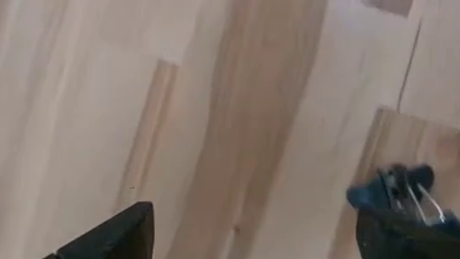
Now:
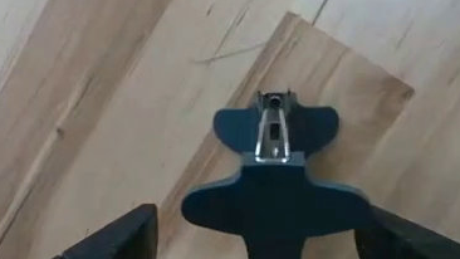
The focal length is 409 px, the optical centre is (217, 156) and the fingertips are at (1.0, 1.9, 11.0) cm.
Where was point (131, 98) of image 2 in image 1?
[283, 194]
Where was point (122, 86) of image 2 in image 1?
[274, 185]
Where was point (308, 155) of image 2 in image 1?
[421, 200]
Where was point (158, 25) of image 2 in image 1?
[289, 138]
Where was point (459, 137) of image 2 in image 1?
out of view
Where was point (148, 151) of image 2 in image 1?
[305, 226]
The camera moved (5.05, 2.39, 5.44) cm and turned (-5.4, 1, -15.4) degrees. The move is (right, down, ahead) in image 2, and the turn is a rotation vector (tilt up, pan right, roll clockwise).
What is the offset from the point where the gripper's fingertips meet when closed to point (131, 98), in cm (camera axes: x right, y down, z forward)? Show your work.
Match in image 1: (283, 194)
Lens distortion: small
Without the rotation = (283, 194) rotated by (5.4, -1, 15.4) degrees = (268, 171)
Shift in x = 268 − 131 = 137 px
Pixels from centre = 268 − 217 = 51 px
Depth = (focal length × move right − pixels from centre × move ahead) ÷ shift = (409 × 5.05 − 51 × 5.44) ÷ 137 = (2065.45 − 277.44) ÷ 137 = 1788.01 ÷ 137 = 13.1 cm
Right of the camera = (x − centre x) × depth ÷ focal length = (131 − 217) × 13.1 ÷ 409 = -2.8 cm
Down from the camera = (y − centre y) × depth ÷ focal length = (98 − 156) × 13.1 ÷ 409 = -1.9 cm
From the fingertips = (right, down, depth) − fingertips = (-2.8, -1.9, 13.1) − (1.0, 1.9, 11.0) = (-3.8, -3.8, 2.1) cm
Between the fingers? no
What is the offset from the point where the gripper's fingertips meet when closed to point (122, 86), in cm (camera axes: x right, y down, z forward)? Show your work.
Match in image 1: (274, 185)
Lens distortion: small
Without the rotation = (274, 185) rotated by (5.4, -1, 15.4) degrees = (262, 160)
Shift in x = 262 − 122 = 140 px
Pixels from centre = 262 − 217 = 45 px
Depth = (focal length × move right − pixels from centre × move ahead) ÷ shift = (409 × 5.05 − 45 × 5.44) ÷ 140 = (2065.45 − 244.8) ÷ 140 = 1820.65 ÷ 140 = 13.0 cm
Right of the camera = (x − centre x) × depth ÷ focal length = (122 − 217) × 13.0 ÷ 409 = -3.0 cm
Down from the camera = (y − centre y) × depth ÷ focal length = (86 − 156) × 13.0 ÷ 409 = -2.2 cm
From the fingertips = (right, down, depth) − fingertips = (-3.0, -2.2, 13.0) − (1.0, 1.9, 11.0) = (-4.0, -4.1, 2.0) cm
Between the fingers? no
